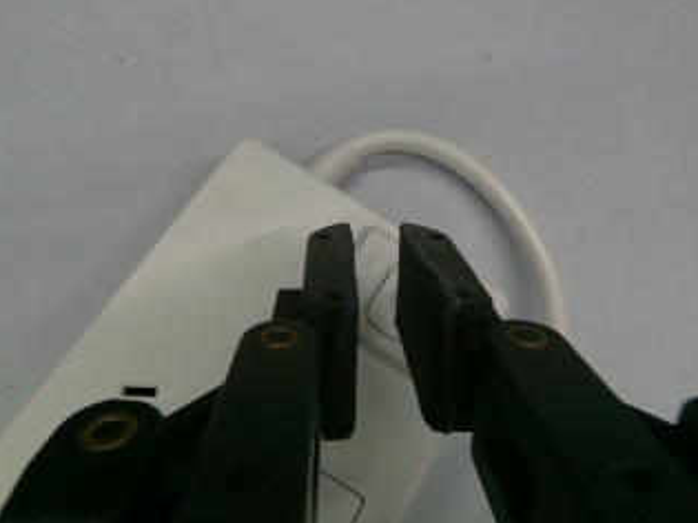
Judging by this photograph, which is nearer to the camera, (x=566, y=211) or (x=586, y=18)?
(x=566, y=211)

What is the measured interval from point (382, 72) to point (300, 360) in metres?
0.132

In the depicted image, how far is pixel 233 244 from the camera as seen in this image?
121mm

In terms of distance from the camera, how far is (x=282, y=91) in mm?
164

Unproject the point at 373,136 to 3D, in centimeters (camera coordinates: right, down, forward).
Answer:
(0.8, -4.0, 15.2)

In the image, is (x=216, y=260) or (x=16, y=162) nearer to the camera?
(x=216, y=260)

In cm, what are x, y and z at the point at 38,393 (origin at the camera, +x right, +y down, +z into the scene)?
(-7.0, 3.0, 10.6)

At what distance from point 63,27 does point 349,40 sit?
0.099 m

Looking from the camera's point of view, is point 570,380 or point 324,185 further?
point 324,185

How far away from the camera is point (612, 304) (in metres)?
0.154

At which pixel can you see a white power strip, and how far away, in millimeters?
[204, 271], 118 millimeters

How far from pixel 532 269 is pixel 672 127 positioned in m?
0.089

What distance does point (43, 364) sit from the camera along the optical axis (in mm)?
130

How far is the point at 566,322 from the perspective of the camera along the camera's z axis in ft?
0.441

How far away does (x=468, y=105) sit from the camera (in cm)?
17.1

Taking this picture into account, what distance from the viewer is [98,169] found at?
0.486ft

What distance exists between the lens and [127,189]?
5.80 inches

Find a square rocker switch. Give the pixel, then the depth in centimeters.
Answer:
[380,306], 11.8 centimeters

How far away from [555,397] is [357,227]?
0.241ft
